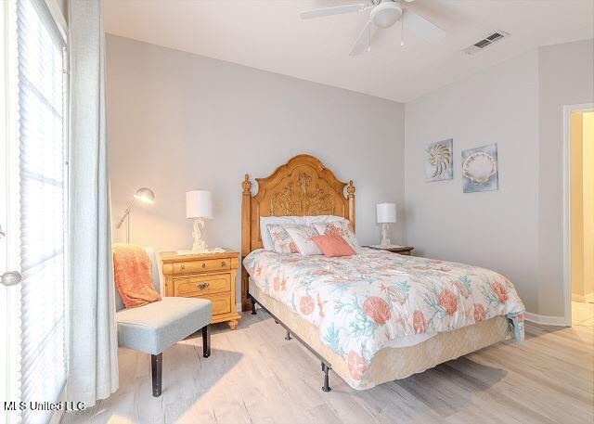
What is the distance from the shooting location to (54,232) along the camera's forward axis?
161cm

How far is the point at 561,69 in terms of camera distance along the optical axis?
10.3ft

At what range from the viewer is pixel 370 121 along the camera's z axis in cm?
455

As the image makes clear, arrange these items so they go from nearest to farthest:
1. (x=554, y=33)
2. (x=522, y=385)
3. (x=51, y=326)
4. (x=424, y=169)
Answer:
(x=51, y=326), (x=522, y=385), (x=554, y=33), (x=424, y=169)

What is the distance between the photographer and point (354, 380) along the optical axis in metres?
1.57

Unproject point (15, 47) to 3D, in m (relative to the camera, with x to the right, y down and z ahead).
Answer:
(-1.08, -0.63, 1.15)

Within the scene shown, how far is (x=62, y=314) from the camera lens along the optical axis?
170 centimetres

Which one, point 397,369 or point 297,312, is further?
point 297,312

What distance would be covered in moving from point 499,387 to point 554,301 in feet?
6.02

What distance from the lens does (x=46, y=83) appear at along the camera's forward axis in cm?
153

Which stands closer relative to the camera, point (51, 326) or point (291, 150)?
point (51, 326)

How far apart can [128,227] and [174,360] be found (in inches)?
55.9

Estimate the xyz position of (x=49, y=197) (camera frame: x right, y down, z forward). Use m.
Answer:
(-1.28, -0.08, 1.55)

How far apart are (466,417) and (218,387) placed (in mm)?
1487

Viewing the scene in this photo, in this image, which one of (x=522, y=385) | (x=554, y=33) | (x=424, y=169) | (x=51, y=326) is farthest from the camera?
(x=424, y=169)

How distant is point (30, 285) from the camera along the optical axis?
129 cm

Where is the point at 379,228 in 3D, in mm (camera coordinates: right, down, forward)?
(1245, 253, 4535)

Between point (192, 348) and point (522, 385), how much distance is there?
244cm

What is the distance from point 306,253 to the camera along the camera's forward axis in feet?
10.4

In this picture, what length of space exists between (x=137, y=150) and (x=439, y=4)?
3.11m

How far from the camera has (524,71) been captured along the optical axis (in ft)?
10.9

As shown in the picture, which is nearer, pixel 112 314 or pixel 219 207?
pixel 112 314

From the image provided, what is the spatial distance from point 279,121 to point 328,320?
9.18 feet
